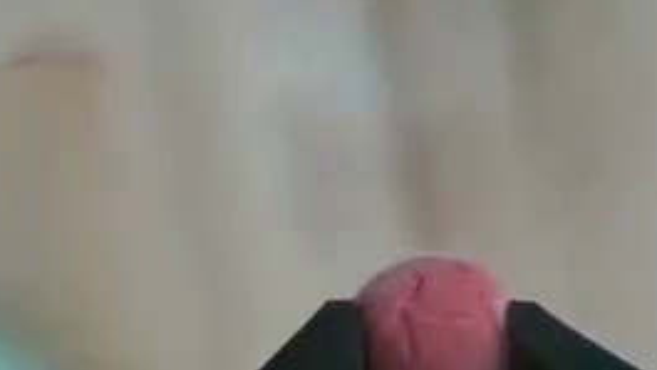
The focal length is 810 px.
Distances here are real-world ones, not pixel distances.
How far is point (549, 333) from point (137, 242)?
21.2cm

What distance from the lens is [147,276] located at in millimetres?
285

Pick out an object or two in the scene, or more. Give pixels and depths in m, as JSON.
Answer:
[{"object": "small red round toy fruit", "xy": [430, 363], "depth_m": 0.096}]

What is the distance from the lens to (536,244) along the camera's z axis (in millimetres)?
266

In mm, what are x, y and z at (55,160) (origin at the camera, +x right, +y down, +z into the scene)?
(-93, -8, 281)

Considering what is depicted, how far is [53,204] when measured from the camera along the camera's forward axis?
285 millimetres

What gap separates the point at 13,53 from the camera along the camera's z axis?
276 mm

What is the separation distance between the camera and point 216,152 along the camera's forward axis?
0.898ft

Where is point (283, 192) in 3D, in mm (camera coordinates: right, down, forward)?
(-14, 3, 273)

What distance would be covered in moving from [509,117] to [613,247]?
0.056 m

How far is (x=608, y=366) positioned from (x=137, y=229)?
0.221 meters

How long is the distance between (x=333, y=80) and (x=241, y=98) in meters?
0.031

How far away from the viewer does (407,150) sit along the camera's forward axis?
0.265 metres

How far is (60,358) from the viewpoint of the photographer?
0.969ft

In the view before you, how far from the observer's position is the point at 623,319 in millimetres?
267
